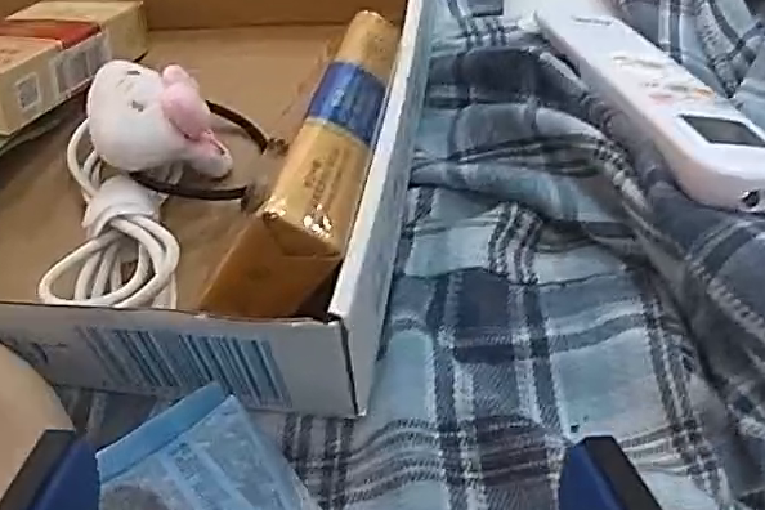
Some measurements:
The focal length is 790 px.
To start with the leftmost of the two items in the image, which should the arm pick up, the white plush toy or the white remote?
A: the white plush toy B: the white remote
A: the white plush toy
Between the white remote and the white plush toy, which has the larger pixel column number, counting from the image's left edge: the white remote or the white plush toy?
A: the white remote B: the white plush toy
A: the white remote
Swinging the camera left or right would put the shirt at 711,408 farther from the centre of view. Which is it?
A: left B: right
A: left
